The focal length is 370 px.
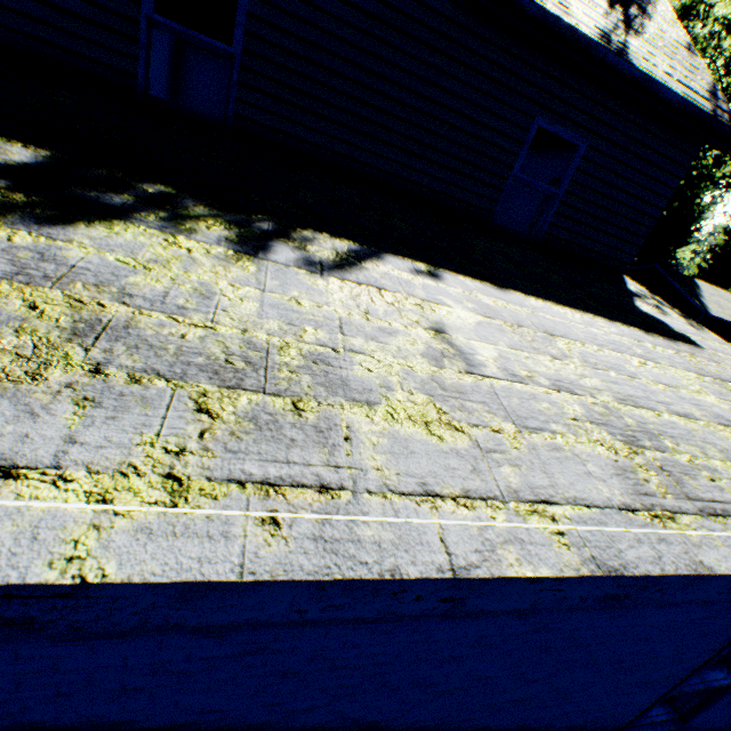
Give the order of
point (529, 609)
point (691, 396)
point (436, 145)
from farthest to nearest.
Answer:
point (436, 145) → point (691, 396) → point (529, 609)

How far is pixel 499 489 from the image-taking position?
4.49ft

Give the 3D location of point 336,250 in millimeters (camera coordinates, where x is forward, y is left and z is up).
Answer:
(2684, 214, 843)

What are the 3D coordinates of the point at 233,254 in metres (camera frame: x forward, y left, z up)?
(2.08, 0.75, 0.63)

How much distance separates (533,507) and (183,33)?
18.9ft

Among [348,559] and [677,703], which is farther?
[677,703]

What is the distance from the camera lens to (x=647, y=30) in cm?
604

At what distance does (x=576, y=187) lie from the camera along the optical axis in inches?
233

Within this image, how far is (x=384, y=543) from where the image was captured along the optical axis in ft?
3.41

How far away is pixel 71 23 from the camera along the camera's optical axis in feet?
12.8

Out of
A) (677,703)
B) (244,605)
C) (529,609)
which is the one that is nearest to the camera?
(244,605)

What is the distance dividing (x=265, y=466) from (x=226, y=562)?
29cm

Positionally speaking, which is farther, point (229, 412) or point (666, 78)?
point (666, 78)

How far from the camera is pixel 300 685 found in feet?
4.84

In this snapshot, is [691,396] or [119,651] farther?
[691,396]

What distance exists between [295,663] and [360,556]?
0.77m

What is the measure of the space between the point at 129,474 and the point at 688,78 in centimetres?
904

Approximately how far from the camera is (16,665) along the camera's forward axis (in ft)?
3.46

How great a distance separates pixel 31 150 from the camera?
2207mm

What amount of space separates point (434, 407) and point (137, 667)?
1.38 metres

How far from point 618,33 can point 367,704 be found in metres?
8.20

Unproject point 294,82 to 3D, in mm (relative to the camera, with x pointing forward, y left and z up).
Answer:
(4520, 883, 3496)

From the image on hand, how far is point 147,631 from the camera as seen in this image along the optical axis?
1107mm
